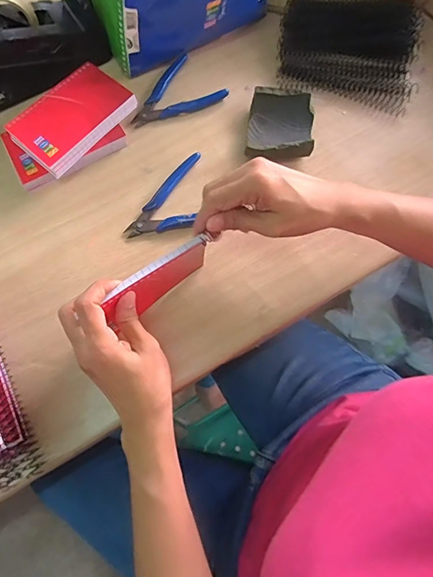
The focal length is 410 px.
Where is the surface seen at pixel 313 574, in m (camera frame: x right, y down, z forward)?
(0.044, 0.136, 0.236)

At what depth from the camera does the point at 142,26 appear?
433mm

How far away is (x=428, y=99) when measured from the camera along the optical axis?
51.6 centimetres

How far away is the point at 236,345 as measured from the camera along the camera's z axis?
1.418 ft

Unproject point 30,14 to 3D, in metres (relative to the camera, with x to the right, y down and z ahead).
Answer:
(-0.218, -0.323, 0.422)

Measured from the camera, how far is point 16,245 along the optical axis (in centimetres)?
43.4

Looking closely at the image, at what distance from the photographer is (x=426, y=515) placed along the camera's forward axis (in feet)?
0.742

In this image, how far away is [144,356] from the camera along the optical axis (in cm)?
34.7

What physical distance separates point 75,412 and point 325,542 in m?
0.252

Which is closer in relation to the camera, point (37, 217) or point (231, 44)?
point (37, 217)

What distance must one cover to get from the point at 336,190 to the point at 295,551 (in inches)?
9.91

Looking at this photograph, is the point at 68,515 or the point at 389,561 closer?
the point at 389,561

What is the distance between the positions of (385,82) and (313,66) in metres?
0.090

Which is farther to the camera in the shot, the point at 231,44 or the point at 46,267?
the point at 231,44

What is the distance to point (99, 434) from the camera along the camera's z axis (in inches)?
16.48

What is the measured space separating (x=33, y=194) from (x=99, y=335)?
0.221 m

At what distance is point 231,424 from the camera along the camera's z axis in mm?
669

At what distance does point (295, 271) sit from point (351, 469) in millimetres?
216

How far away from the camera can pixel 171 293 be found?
0.436 metres

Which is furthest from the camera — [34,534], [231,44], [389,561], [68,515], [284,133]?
[34,534]

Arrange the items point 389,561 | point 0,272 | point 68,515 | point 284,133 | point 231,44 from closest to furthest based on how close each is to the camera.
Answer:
point 389,561 < point 0,272 < point 284,133 < point 231,44 < point 68,515

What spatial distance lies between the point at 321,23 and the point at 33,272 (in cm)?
48.2

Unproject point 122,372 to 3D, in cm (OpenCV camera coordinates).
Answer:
(-7.5, 6.3, 33.4)
